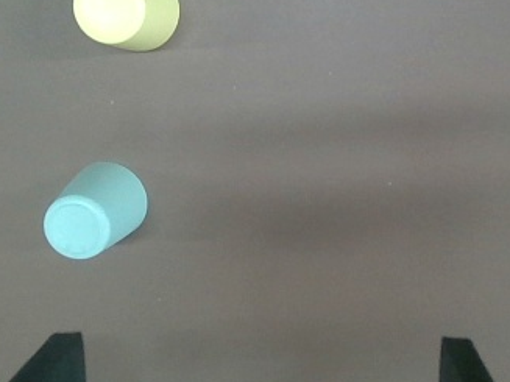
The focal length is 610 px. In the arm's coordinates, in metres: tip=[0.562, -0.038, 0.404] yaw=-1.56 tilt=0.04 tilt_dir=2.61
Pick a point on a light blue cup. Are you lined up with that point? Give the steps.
Light blue cup: at (102, 206)
Spot straight below the gripper: (301, 129)
Gap right in the picture ≈ -0.167 m
Gap up in the picture ≈ -0.053 m
Picture right, in the arm's axes = (cos(yaw), sin(yaw)) = (cos(-1.56), sin(-1.56)) = (0.011, -1.000)
Picture up, in the arm's axes = (-sin(yaw), cos(yaw)) = (1.000, 0.011)
Move = gap right × picture right + gap up × picture up = -0.167 × (0.011, -1.000) + (-0.053) × (1.000, 0.011) = (-0.055, 0.166) m
New position = tip + move = (0.562, -0.038) + (-0.055, 0.166) = (0.507, 0.128) m
Length of the move = √((-0.055)² + 0.166²) = 0.175 m
Lined up (within 0.02 m)? 0.175 ≥ 0.02, so no
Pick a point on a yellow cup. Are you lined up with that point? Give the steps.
Yellow cup: at (125, 8)
Spot straight below the gripper: (301, 129)
Gap right in the picture ≈ -0.134 m
Gap up in the picture ≈ 0.109 m
Picture right, in the arm's axes = (cos(yaw), sin(yaw)) = (cos(-1.56), sin(-1.56)) = (0.011, -1.000)
Picture up, in the arm's axes = (-sin(yaw), cos(yaw)) = (1.000, 0.011)
Move = gap right × picture right + gap up × picture up = -0.134 × (0.011, -1.000) + 0.109 × (1.000, 0.011) = (0.108, 0.135) m
New position = tip + move = (0.562, -0.038) + (0.108, 0.135) = (0.670, 0.097) m
Length of the move = √(0.108² + 0.135²) = 0.173 m
Lined up (within 0.02 m)? 0.173 ≥ 0.02, so no
